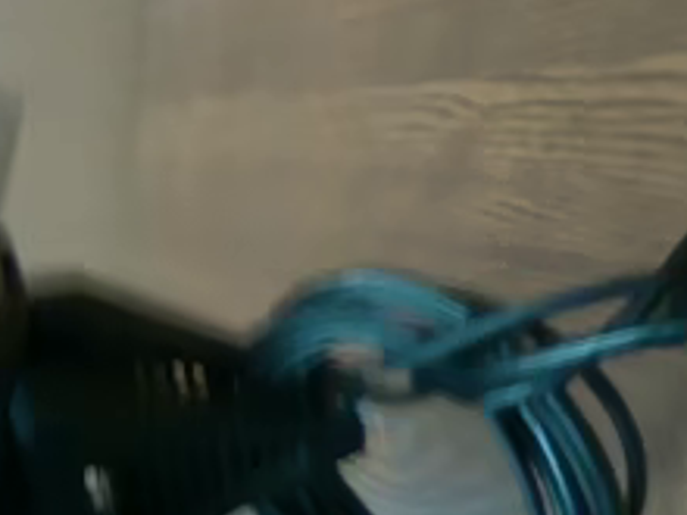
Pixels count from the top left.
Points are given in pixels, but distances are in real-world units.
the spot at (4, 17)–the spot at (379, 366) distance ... 27.7 in
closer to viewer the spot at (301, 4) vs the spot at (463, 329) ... the spot at (463, 329)
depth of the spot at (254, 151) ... 26.1 in
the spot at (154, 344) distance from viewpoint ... 9.7 in
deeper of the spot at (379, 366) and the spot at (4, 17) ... the spot at (4, 17)
